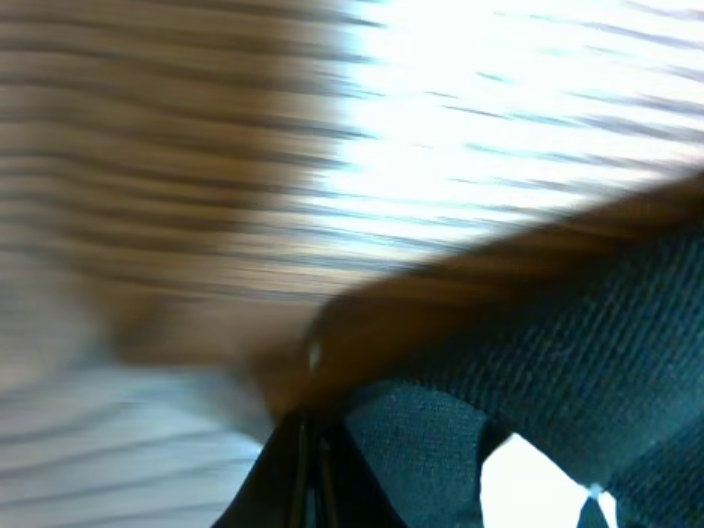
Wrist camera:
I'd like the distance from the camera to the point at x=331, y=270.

About 84 millimeters

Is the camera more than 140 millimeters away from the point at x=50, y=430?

No

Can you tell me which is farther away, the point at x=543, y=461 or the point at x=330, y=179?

The point at x=543, y=461

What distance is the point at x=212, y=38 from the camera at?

About 68 millimeters

